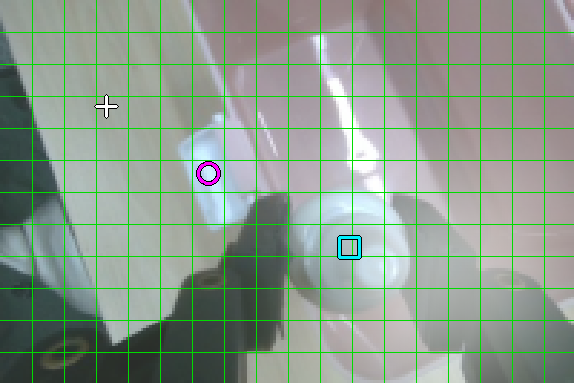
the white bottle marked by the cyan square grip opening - 2.7 centimeters
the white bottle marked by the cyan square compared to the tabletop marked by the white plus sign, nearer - the white bottle
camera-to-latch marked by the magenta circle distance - 16.7 centimeters
